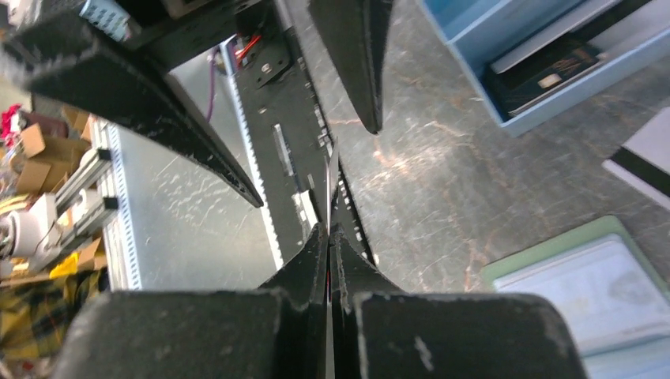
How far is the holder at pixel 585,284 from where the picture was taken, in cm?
about 24.2 cm
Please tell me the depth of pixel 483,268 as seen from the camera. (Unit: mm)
about 291 mm
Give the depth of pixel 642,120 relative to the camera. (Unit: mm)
about 239 mm
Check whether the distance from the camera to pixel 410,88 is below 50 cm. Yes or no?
yes
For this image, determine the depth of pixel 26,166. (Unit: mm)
about 2270 mm
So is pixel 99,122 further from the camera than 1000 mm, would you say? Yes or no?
no
